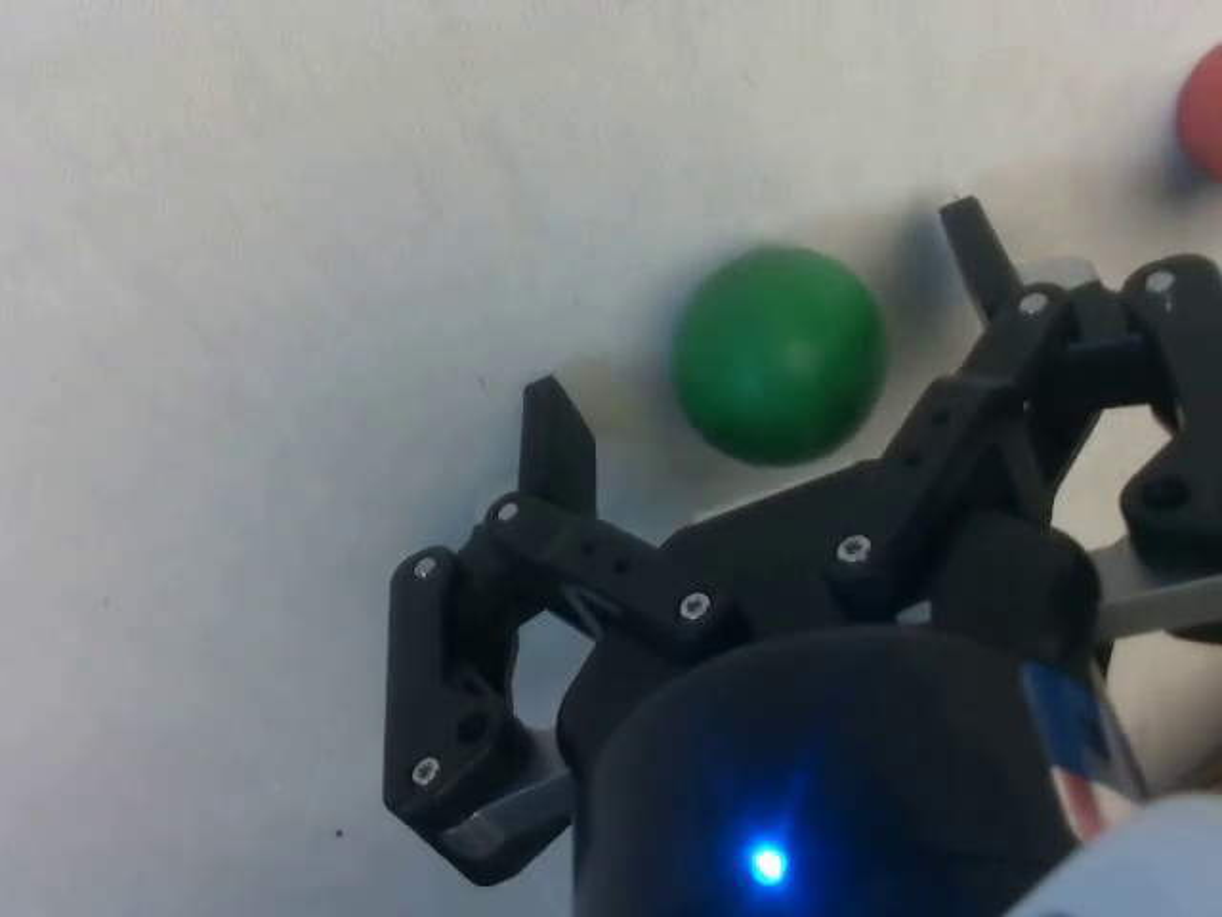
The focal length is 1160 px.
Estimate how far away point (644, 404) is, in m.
0.27
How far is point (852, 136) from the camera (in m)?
0.23
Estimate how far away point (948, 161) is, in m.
0.24
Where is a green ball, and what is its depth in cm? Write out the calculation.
Location: (781, 352)
Edge pixels: (779, 247), (779, 465)
Size in the image = 465 - 247 = 218 px
Physical size ~ 4.2 cm
Depth = focal length * physical size / size in the image = 1160 * 4.2 / 218 = 22.3 cm
